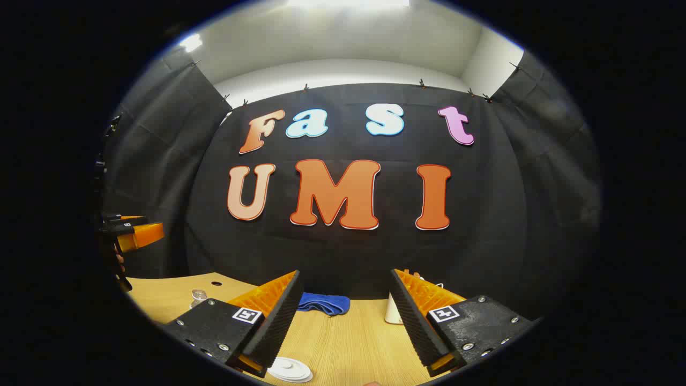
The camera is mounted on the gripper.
**Report the depth value at the toaster near (393, 312).
(A) 60.6cm
(B) 96.5cm
(C) 38.1cm**
C

**Report the depth value at pixel (412, 233).
(A) 59.5cm
(B) 31.7cm**
A

**Report the depth value at pixel (430, 97).
(A) 71.1cm
(B) 318.0cm
(C) 33.7cm
(D) 150.4cm**
A

**Report the depth value at pixel (435, 113).
(A) 68.0cm
(B) 41.9cm**
A

